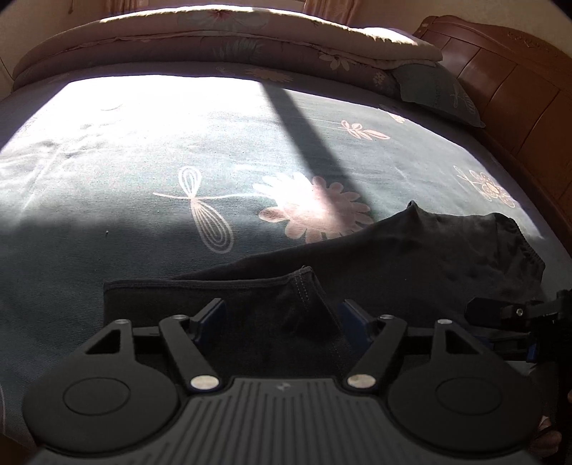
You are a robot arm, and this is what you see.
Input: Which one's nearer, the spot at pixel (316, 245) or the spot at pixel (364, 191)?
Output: The spot at pixel (316, 245)
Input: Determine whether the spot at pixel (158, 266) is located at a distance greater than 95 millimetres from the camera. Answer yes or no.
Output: Yes
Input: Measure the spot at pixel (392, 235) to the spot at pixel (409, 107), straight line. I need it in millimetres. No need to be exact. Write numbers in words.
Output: Eight hundred one millimetres
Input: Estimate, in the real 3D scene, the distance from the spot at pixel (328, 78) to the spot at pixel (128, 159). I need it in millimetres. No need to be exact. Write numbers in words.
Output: Seven hundred eighty-two millimetres
